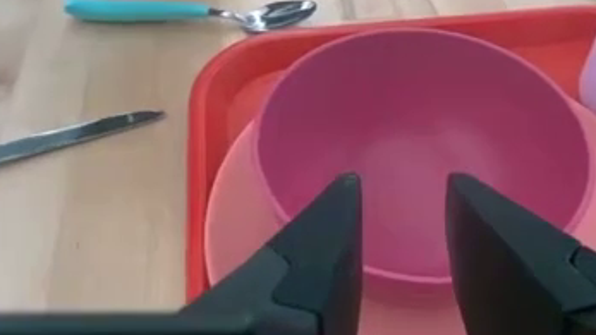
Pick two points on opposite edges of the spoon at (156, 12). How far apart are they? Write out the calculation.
Physical size ≈ 18.6 cm
Opposite edges: (65, 11), (307, 16)
Apparent size = √((307 − 65)² + (16 − 11)²) = 242 px
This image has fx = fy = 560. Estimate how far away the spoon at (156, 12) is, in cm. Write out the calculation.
Depth = focal length × physical size / apparent size = 560 × 18.6 / 242 = 43.0 cm
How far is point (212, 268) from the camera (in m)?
0.267
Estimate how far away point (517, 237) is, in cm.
7.7
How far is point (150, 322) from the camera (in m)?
0.035
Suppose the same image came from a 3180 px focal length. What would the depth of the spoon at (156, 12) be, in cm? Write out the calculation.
Depth = focal length × physical size / apparent size = 3180 × 18.6 / 242 = 244.4 cm
